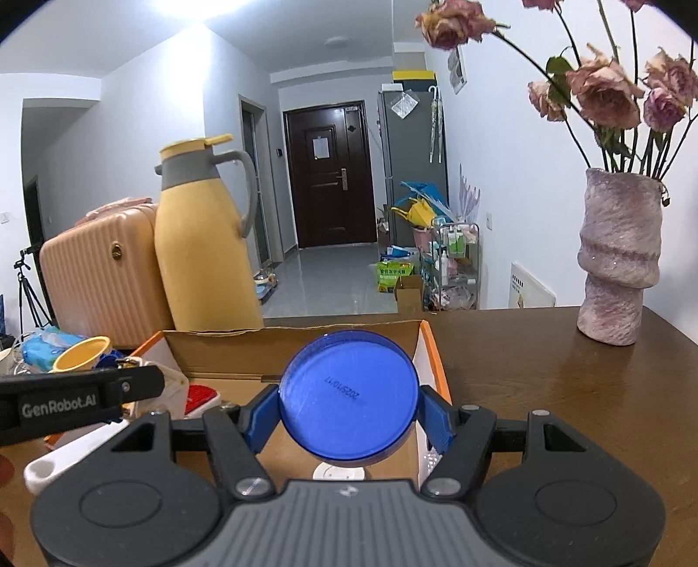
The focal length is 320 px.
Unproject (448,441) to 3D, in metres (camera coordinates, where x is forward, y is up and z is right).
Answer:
(0.093, -0.039, 0.031)

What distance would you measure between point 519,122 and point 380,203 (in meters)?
3.357

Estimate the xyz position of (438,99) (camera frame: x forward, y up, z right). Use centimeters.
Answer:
(228.6, 186.3, 76.3)

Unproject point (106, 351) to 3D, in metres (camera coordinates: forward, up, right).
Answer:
(0.324, -0.046, -0.306)

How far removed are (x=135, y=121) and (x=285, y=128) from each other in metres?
2.311

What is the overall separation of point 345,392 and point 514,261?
4.536 feet

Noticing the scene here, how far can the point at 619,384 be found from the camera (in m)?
0.278

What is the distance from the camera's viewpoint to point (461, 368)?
0.362 m

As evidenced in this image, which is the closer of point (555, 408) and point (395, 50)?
point (555, 408)

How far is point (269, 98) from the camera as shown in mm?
3585

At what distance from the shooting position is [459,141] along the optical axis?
196.8cm

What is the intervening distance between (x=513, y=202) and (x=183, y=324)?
52.70 inches

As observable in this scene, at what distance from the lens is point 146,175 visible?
2.350m

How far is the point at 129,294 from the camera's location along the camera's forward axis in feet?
1.353

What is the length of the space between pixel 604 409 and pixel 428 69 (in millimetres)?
3509

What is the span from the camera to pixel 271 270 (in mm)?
3853

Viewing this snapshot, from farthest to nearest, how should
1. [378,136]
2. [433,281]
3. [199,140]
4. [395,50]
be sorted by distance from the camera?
1. [378,136]
2. [395,50]
3. [433,281]
4. [199,140]

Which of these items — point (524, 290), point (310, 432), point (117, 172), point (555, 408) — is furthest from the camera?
point (117, 172)

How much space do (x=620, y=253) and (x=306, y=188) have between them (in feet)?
14.572

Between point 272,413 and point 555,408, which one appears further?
point 555,408

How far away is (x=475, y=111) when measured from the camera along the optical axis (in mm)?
1475

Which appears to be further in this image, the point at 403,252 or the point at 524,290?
the point at 403,252

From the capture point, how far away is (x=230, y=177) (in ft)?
9.173
